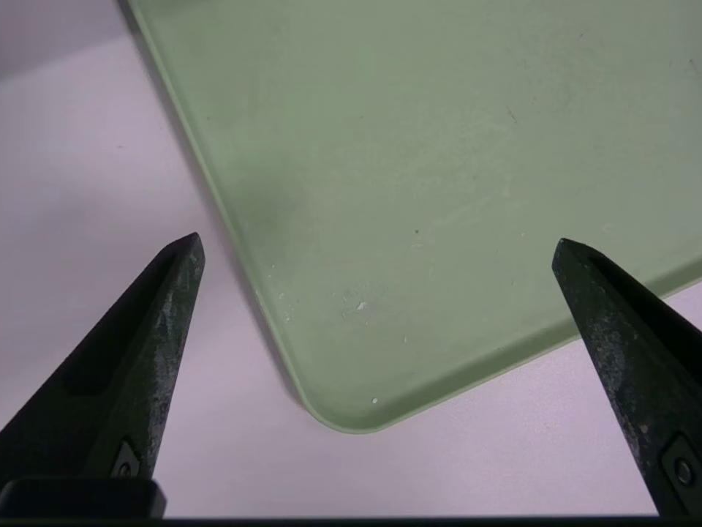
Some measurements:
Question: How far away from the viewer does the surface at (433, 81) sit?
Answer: roughly 24.3 cm

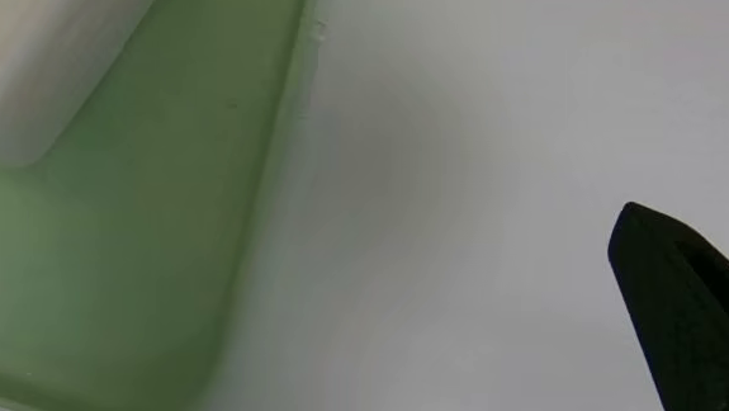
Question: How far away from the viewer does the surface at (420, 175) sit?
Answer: roughly 25.9 cm

